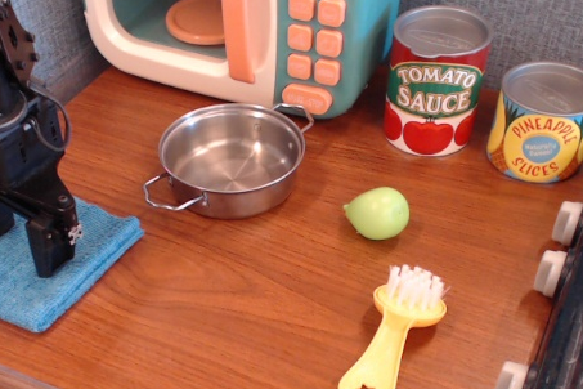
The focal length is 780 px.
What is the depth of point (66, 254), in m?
0.497
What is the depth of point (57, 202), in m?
0.444
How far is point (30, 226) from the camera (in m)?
0.455
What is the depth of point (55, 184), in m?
0.455
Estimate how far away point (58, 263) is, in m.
0.495
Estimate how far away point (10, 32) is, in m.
0.392
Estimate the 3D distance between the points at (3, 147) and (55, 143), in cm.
4.1
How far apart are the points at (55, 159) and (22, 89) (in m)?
0.059
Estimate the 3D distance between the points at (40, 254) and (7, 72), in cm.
11.0
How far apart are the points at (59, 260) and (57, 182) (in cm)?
5.9
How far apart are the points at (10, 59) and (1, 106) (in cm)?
2.9
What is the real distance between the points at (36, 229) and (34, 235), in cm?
0.7
